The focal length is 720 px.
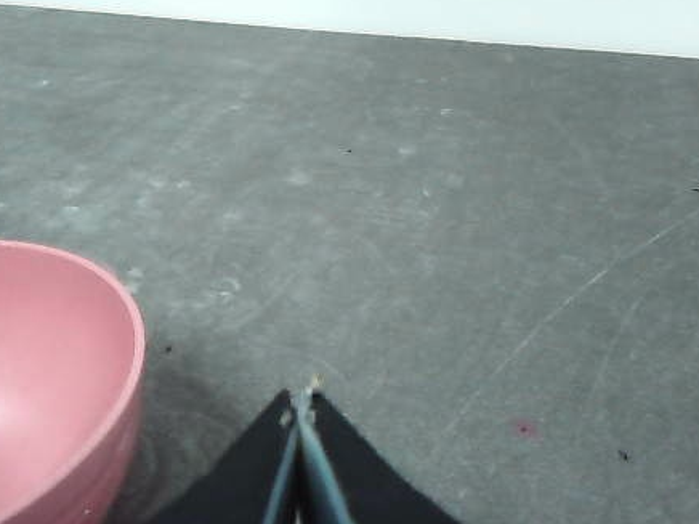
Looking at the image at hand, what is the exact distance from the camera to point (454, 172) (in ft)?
1.612

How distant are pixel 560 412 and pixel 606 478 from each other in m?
0.035

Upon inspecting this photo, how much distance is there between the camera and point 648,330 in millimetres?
352

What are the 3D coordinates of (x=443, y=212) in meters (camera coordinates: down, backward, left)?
(-0.030, -0.445, -0.057)

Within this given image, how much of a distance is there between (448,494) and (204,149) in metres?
0.327

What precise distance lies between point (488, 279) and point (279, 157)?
0.189 meters

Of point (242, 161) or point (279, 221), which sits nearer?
point (279, 221)

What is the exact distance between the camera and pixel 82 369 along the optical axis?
262 millimetres

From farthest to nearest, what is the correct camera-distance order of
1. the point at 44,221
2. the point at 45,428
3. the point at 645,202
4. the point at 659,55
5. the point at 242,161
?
the point at 659,55, the point at 242,161, the point at 645,202, the point at 44,221, the point at 45,428

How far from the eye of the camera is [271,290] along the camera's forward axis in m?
0.371

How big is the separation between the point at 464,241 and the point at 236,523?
34.5cm

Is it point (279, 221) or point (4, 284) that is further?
point (279, 221)

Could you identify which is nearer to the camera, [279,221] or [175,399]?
[175,399]

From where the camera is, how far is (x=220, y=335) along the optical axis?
33.8cm

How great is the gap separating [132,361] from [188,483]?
0.235 feet

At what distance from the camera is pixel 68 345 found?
0.266 meters

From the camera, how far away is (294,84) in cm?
63.0

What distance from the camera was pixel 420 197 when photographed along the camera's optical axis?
1.505 ft

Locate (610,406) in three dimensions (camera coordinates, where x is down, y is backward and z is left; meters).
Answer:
(0.060, -0.309, -0.108)

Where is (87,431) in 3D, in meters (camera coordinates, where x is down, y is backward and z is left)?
(0.062, -0.258, 0.095)

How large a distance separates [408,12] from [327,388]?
54.3cm

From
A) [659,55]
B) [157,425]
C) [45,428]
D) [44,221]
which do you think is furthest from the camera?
[659,55]

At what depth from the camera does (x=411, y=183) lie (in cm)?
47.6
